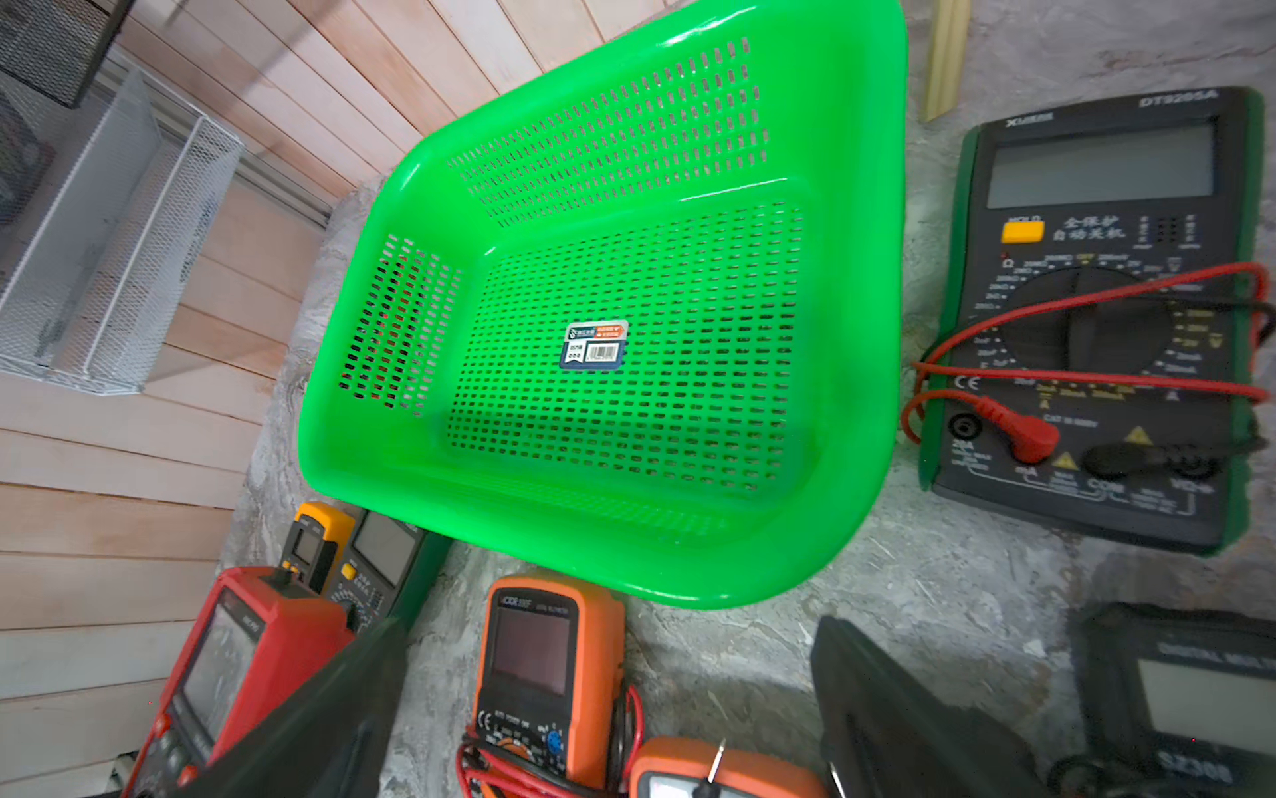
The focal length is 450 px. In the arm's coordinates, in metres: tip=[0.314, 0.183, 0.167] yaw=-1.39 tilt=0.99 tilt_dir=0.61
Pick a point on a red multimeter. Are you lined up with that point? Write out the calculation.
Red multimeter: pixel (268, 633)
Going straight down, the gripper lands at: (787, 621)
Offset right in the picture ≈ -0.182 m
Offset up in the picture ≈ -0.004 m
Picture right, in the arm's axes = (cos(yaw), sin(yaw)) = (cos(-1.39), sin(-1.39)) = (0.180, -0.984)
Picture up, in the arm's axes = (-sin(yaw), cos(yaw)) = (0.984, 0.180)
Move = offset right × picture right + offset up × picture up = -0.182 × (0.180, -0.984) + (-0.004) × (0.984, 0.180) = (-0.037, 0.178) m
Target = tip + move = (0.314, 0.183) + (-0.037, 0.178) = (0.277, 0.361) m
Length of the move = √((-0.037)² + 0.178²) = 0.182 m
Lined up (within 0.02 m)? 0.182 ≥ 0.02, so no
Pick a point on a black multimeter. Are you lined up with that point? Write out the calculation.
Black multimeter: pixel (1110, 192)
Going straight down, the gripper lands at: (787, 621)
Offset right in the picture ≈ 0.151 m
Offset up in the picture ≈ 0.147 m
Picture right, in the arm's axes = (cos(yaw), sin(yaw)) = (cos(-1.39), sin(-1.39)) = (0.180, -0.984)
Picture up, in the arm's axes = (-sin(yaw), cos(yaw)) = (0.984, 0.180)
Move = offset right × picture right + offset up × picture up = 0.151 × (0.180, -0.984) + 0.147 × (0.984, 0.180) = (0.172, -0.122) m
Target = tip + move = (0.314, 0.183) + (0.172, -0.122) = (0.486, 0.061) m
Length of the move = √(0.172² + (-0.122)²) = 0.211 m
Lined up (within 0.02 m)? 0.211 ≥ 0.02, so no
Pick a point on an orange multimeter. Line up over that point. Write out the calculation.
Orange multimeter: pixel (551, 666)
Going straight down, the gripper lands at: (787, 621)
Offset right in the picture ≈ -0.104 m
Offset up in the picture ≈ -0.020 m
Picture right, in the arm's axes = (cos(yaw), sin(yaw)) = (cos(-1.39), sin(-1.39)) = (0.180, -0.984)
Picture up, in the arm's axes = (-sin(yaw), cos(yaw)) = (0.984, 0.180)
Move = offset right × picture right + offset up × picture up = -0.104 × (0.180, -0.984) + (-0.020) × (0.984, 0.180) = (-0.038, 0.099) m
Target = tip + move = (0.314, 0.183) + (-0.038, 0.099) = (0.276, 0.282) m
Length of the move = √((-0.038)² + 0.099²) = 0.106 m
Lined up before moving (within 0.02 m)? 0.106 ≥ 0.02, so no
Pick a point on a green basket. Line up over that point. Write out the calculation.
Green basket: pixel (675, 192)
Going straight down, the gripper lands at: (787, 621)
Offset right in the picture ≈ -0.035 m
Offset up in the picture ≈ 0.258 m
Picture right, in the arm's axes = (cos(yaw), sin(yaw)) = (cos(-1.39), sin(-1.39)) = (0.180, -0.984)
Picture up, in the arm's axes = (-sin(yaw), cos(yaw)) = (0.984, 0.180)
Move = offset right × picture right + offset up × picture up = -0.035 × (0.180, -0.984) + 0.258 × (0.984, 0.180) = (0.248, 0.081) m
Target = tip + move = (0.314, 0.183) + (0.248, 0.081) = (0.562, 0.264) m
Length of the move = √(0.248² + 0.081²) = 0.261 m
Lined up before moving (within 0.02 m)? 0.261 ≥ 0.02, so no
